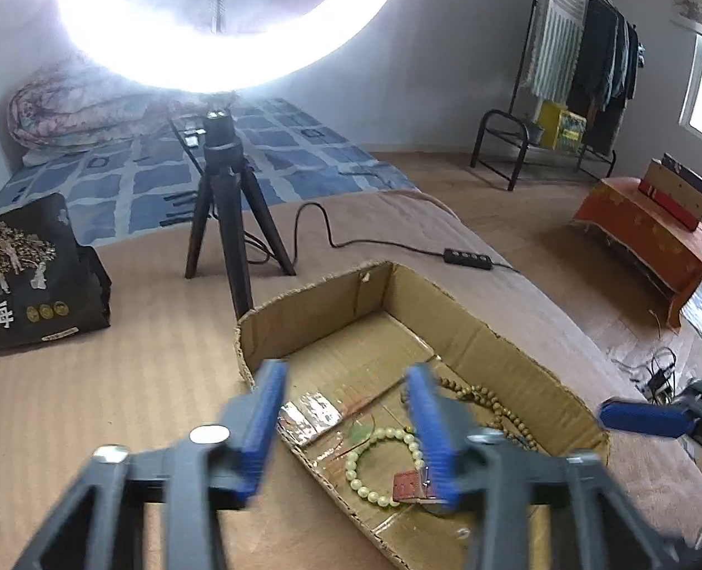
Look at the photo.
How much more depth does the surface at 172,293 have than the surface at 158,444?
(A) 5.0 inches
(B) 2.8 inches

(A) 5.0 inches

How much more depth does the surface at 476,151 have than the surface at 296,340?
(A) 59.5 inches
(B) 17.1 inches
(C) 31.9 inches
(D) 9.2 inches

(A) 59.5 inches

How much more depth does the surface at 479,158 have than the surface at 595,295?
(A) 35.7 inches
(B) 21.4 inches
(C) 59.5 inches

(A) 35.7 inches

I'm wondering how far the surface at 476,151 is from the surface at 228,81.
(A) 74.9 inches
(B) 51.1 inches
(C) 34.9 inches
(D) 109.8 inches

(A) 74.9 inches

